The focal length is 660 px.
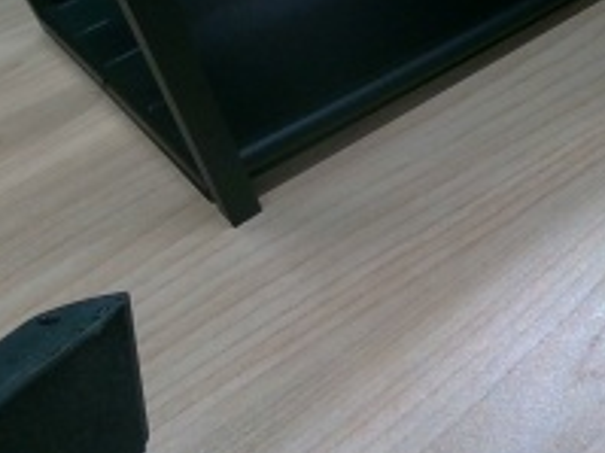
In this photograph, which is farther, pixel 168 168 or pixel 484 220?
pixel 168 168

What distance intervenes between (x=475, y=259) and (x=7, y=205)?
137 millimetres

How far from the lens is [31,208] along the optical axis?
0.646ft

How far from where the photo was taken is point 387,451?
108mm

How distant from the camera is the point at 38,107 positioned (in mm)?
248

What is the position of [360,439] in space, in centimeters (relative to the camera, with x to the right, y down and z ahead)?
(1.0, 3.7, 11.1)

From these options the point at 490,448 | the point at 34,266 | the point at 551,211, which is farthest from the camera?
the point at 34,266

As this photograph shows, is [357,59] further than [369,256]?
Yes

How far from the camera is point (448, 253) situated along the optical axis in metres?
0.139

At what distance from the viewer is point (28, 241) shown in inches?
7.28

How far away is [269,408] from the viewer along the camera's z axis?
0.399 ft

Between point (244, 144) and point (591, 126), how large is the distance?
0.087 m

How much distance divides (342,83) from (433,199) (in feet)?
0.162

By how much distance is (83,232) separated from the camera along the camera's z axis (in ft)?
0.593

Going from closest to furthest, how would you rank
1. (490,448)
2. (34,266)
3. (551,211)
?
(490,448)
(551,211)
(34,266)

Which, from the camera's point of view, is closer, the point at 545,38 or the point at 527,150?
the point at 527,150

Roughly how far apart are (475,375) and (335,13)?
14.3 centimetres

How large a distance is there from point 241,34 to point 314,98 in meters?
0.054

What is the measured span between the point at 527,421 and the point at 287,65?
131 mm

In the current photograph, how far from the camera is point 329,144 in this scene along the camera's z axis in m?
0.182

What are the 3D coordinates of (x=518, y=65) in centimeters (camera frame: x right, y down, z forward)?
(6.3, -4.7, 18.9)

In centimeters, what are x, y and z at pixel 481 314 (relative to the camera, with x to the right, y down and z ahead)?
(3.5, 1.7, 12.4)

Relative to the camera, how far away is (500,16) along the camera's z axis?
0.637ft
